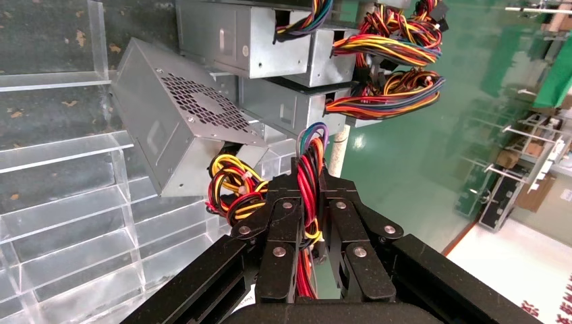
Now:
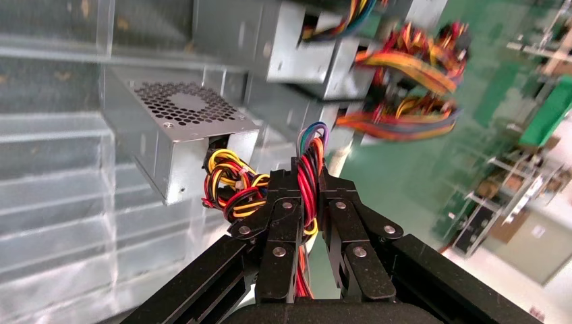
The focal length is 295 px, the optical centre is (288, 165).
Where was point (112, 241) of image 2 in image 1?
[136, 249]
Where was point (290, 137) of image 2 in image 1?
[285, 129]
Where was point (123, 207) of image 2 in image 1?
[142, 217]
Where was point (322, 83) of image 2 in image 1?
[305, 72]
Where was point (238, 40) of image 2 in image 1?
[220, 46]
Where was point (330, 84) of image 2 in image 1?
[313, 72]
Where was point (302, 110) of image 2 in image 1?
[292, 102]
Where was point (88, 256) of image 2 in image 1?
[117, 266]
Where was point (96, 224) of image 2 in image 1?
[119, 235]
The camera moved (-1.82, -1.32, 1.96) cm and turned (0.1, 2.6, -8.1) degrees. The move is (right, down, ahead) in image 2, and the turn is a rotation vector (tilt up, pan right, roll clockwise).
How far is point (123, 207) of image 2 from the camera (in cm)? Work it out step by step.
In image 1: (142, 217)
Lens distortion: small
Corrected for the turn = (142, 217) rotated by (-0.1, -2.6, 8.1) degrees = (119, 196)
Disparity in y = 196 - 207 = -11 px
Pixels from centre = 196 - 165 = 31 px
Depth = (focal length × move down - pixels from centre × move ahead) / disparity = (295 × (-1.32) - 31 × 1.96) / (-11) = (-389.4 - 60.76) / (-11) = -450.16 / (-11) = 40.9 cm
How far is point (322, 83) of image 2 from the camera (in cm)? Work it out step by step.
In image 1: (305, 72)
Lens distortion: small
Corrected for the turn = (305, 72) rotated by (-0.1, -2.6, 8.1) degrees = (304, 75)
Disparity in x = 304 - 322 = -18 px
Pixels from centre = 304 - 288 = 16 px
Depth = (focal length × move right - pixels from centre × move ahead) / disparity = (295 × (-1.82) - 16 × 1.96) / (-18) = (-536.9 - 31.36) / (-18) = -568.26 / (-18) = 31.6 cm
